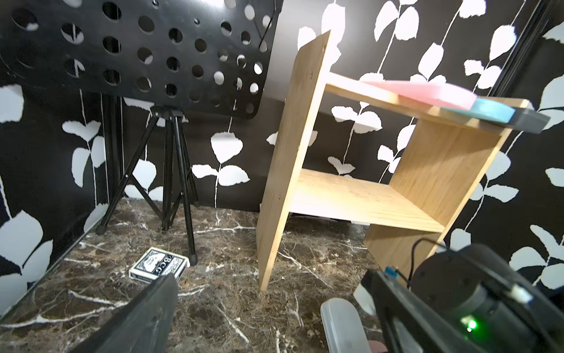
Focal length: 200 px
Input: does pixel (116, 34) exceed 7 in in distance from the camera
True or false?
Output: true
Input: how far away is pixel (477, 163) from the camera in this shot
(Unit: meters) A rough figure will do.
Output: Around 0.41 m.
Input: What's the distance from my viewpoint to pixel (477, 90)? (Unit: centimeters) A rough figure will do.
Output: Somewhere near 72 cm.
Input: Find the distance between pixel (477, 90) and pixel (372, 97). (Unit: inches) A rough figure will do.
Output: Straight line: 28 in.
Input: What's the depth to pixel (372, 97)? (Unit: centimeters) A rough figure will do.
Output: 32 cm, roughly.
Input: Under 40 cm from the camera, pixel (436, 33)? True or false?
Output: false
